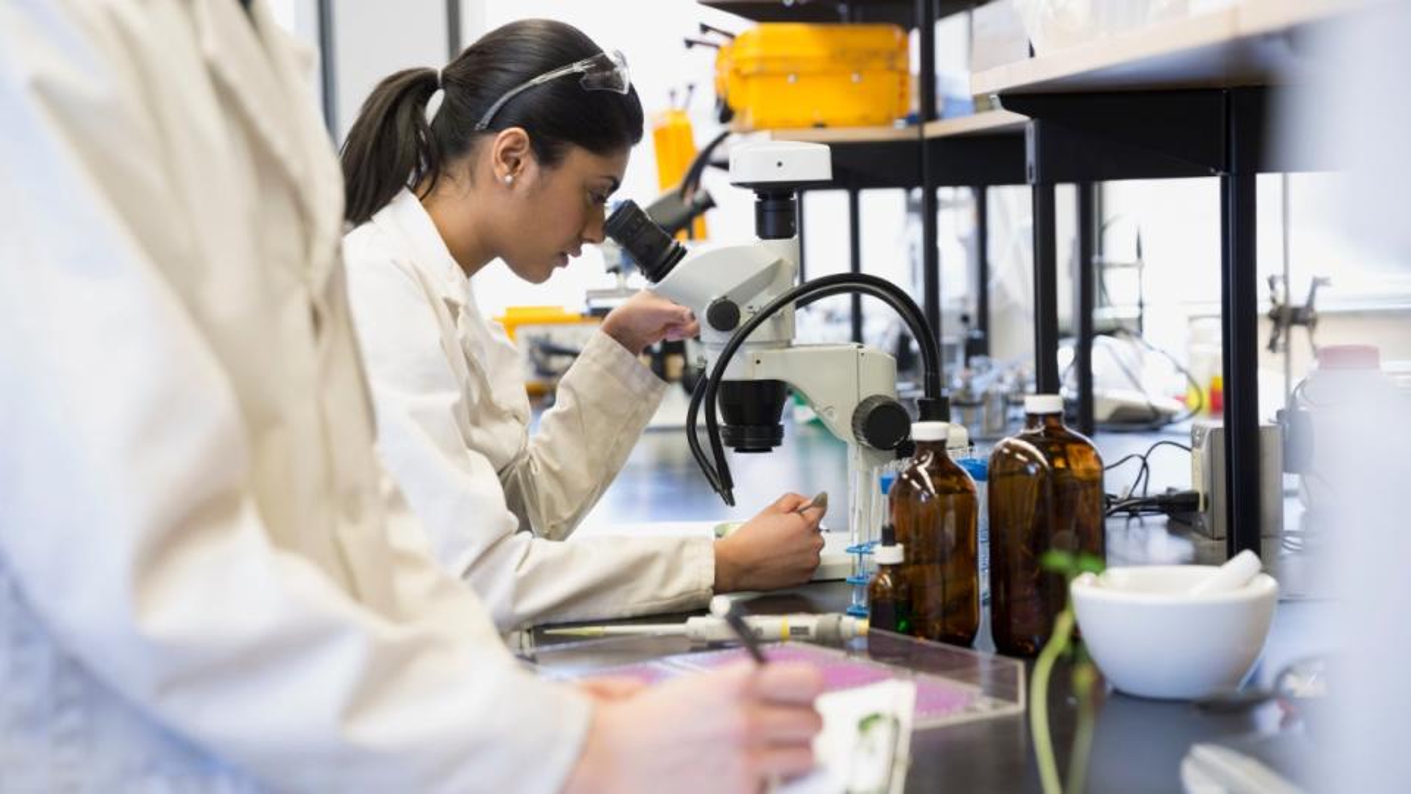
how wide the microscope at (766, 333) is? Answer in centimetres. 23.3cm
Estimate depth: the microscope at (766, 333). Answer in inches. 91.5in
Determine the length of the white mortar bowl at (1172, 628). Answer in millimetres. 146mm
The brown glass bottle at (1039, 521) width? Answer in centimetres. 9.8cm
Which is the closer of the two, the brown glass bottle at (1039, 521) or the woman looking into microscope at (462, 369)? The brown glass bottle
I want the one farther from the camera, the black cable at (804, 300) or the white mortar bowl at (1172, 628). The black cable
